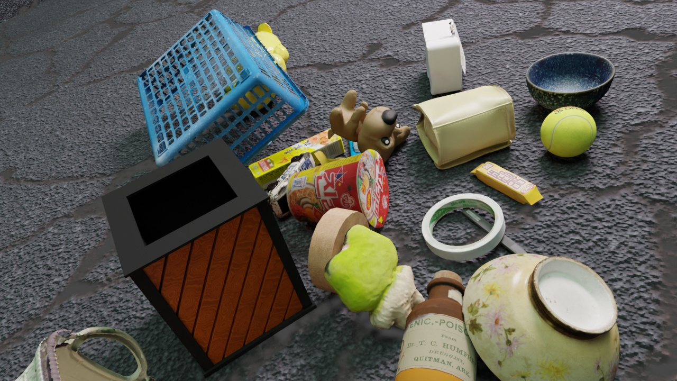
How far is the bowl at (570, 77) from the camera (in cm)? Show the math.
Endpoints: (525, 78), (615, 74)
Physical size ≈ 13.0 cm
Size in pixels = √((615 − 525)² + (78 − 74)²) = 90 px
Focal length ≈ 490 px
Distance = focal length × physical size ÷ size in pixels = 490 × 13.0 ÷ 90 = 70.8 cm
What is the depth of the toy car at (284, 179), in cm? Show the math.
Endpoints: (309, 152), (275, 215)
Physical size ≈ 10.2 cm
Size in pixels = √((309 − 275)² + (215 − 152)²) = 72 px
Distance = focal length × physical size ÷ size in pixels = 490 × 10.2 ÷ 72 = 69.4 cm
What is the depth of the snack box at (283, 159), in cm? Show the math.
Endpoints: (255, 177), (341, 138)
Physical size ≈ 14.7 cm
Size in pixels = √((341 − 255)² + (177 − 138)²) = 94 px
Distance = focal length × physical size ÷ size in pixels = 490 × 14.7 ÷ 94 = 76.6 cm
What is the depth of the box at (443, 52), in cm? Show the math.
Endpoints: (439, 20), (450, 92)
Physical size ≈ 12.3 cm
Size in pixels = √((450 − 439)² + (92 − 20)²) = 73 px
Distance = focal length × physical size ÷ size in pixels = 490 × 12.3 ÷ 73 = 82.6 cm
